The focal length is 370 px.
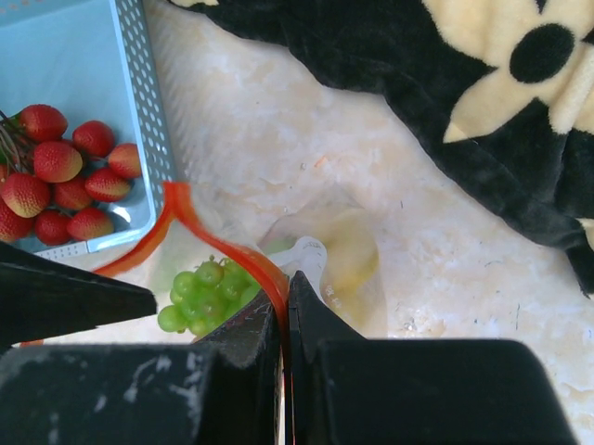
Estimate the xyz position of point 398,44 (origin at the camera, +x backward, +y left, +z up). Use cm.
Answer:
(-26.4, -7.5, 13.2)

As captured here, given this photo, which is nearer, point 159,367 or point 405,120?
point 159,367

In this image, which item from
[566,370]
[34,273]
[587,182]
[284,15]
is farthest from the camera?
[566,370]

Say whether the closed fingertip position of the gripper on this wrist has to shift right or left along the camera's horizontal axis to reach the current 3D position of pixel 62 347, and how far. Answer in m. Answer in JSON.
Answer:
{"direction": "left", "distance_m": 0.018}

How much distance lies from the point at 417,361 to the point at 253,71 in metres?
0.39

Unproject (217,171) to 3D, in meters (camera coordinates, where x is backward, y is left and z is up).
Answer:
(-0.378, 0.082, 0.056)

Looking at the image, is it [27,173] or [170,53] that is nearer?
[27,173]

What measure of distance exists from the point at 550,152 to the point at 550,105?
3.2 centimetres

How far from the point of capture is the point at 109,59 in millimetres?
392

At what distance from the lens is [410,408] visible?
0.101 feet

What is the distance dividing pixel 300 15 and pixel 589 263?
31.5cm

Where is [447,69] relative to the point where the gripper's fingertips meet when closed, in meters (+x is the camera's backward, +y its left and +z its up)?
(-0.103, -0.109, 0.129)

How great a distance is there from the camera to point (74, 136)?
355mm

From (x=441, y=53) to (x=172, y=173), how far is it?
0.857 ft

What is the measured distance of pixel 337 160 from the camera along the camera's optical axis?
36.6cm

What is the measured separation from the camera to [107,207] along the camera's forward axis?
1.263 ft

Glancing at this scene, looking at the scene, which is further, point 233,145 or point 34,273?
point 233,145

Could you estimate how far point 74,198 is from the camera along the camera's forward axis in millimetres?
353

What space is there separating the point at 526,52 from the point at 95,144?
367 mm

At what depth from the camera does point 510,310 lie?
1.131 ft

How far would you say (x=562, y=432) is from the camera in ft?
0.10

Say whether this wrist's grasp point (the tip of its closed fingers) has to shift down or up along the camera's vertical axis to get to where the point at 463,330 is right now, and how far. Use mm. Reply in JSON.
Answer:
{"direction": "down", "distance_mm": 81}

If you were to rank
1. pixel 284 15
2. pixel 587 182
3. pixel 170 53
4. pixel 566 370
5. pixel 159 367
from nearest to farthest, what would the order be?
pixel 159 367
pixel 587 182
pixel 284 15
pixel 566 370
pixel 170 53

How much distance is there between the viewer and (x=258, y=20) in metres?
0.33

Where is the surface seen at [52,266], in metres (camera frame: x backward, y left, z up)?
(-0.118, 0.080, -0.013)

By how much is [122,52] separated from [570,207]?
0.38 metres

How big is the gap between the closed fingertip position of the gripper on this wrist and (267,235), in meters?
0.22
